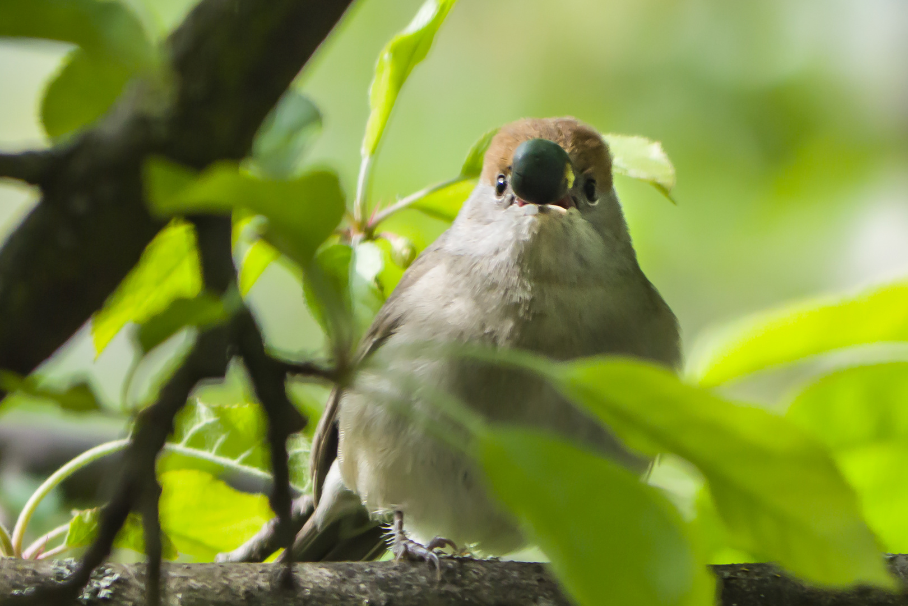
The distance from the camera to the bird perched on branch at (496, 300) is 17.2 cm.
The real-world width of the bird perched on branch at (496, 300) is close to 4.1 cm.
